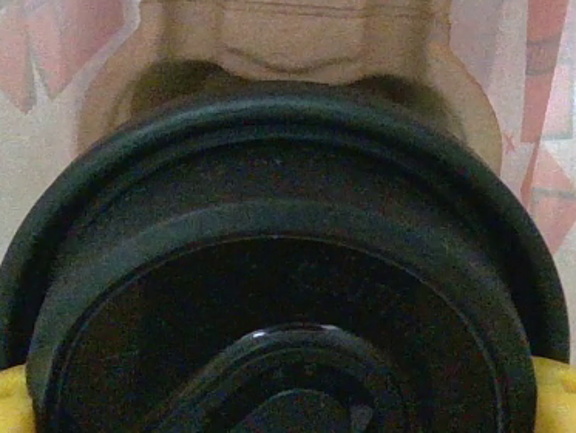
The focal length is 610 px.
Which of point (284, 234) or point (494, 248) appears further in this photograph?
point (494, 248)

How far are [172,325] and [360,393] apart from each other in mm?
25

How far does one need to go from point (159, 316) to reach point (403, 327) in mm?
30

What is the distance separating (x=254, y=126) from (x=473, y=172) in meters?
0.031

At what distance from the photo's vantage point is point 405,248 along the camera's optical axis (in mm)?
72

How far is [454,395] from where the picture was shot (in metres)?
0.080

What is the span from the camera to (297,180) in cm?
7.5

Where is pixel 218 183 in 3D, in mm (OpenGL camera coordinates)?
(-9, 4, -75)

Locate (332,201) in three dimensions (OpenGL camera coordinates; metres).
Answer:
(0.005, 0.002, -0.072)

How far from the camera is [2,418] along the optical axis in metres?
0.075

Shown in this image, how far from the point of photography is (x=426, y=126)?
83 mm

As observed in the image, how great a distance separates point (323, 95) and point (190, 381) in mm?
40

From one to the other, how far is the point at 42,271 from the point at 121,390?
0.079 feet

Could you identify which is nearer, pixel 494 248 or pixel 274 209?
pixel 274 209

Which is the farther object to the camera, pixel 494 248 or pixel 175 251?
pixel 494 248

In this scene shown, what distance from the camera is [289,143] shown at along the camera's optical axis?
0.082 meters

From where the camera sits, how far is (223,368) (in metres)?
0.075

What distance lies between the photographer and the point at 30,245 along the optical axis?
8.7cm

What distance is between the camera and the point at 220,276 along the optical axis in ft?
0.243

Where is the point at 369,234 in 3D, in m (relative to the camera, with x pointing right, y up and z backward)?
(0.009, -0.002, -0.071)
